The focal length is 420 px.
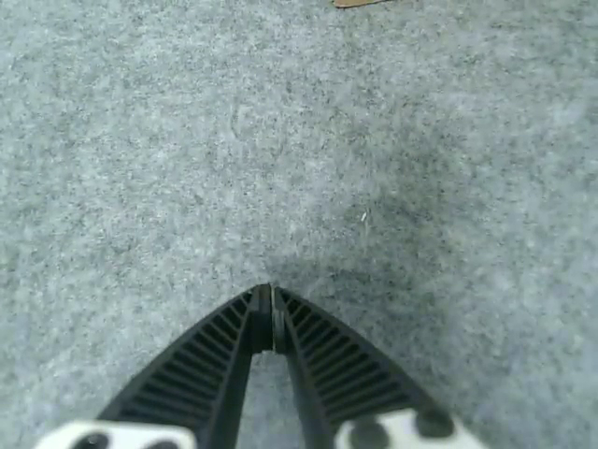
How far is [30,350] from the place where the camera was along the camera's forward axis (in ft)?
0.513

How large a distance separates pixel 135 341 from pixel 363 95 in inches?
5.50

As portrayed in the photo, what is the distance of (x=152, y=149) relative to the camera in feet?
0.600

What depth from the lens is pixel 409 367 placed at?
0.154m

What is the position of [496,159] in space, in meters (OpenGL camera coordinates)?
(0.085, 0.028, -0.180)

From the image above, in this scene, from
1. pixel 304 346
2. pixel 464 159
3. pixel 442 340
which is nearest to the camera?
pixel 304 346

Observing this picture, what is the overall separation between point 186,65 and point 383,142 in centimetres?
9.8

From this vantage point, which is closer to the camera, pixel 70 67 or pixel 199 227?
pixel 199 227

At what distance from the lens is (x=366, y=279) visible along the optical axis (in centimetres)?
16.4

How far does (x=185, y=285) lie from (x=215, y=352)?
0.066 meters

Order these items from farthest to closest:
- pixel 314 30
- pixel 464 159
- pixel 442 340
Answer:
1. pixel 314 30
2. pixel 464 159
3. pixel 442 340

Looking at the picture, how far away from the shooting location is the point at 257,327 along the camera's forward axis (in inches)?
4.73

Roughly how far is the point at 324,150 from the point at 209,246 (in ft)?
0.209

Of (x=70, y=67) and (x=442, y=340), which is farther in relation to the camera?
(x=70, y=67)

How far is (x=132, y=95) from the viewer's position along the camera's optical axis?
0.192 metres

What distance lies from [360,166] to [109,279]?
0.364 feet

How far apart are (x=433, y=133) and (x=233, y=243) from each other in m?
0.099

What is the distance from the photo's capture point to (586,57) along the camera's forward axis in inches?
7.75

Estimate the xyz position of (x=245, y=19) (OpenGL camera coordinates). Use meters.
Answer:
(-0.026, 0.100, -0.206)

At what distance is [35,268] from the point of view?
16.6cm

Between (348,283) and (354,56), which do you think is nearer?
(348,283)

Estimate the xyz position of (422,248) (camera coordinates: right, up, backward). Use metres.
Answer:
(0.050, -0.009, -0.168)

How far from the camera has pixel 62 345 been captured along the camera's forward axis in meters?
0.157
